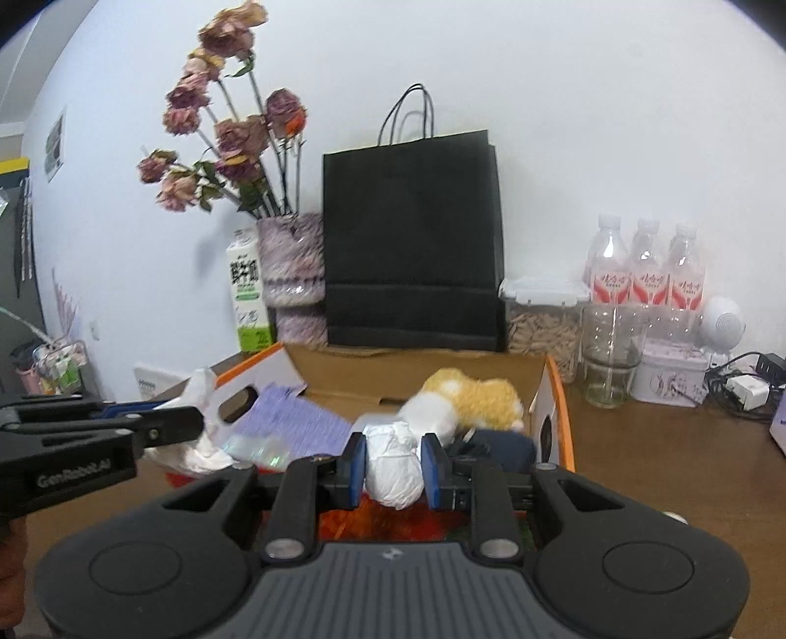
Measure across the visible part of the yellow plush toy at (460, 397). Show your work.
Physical size ≈ 10.1 cm
Edges: (421, 389), (523, 412)
Apparent size = √((523 - 421)² + (412 - 389)²) = 105 px
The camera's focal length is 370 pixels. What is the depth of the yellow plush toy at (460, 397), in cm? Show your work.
Distance = focal length × physical size / apparent size = 370 × 10.1 / 105 = 35.6 cm
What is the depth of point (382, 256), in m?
0.49
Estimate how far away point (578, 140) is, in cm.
42.1
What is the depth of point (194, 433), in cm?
16.7
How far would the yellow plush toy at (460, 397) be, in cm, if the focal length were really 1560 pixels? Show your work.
Distance = focal length × physical size / apparent size = 1560 × 10.1 / 105 = 150.1 cm
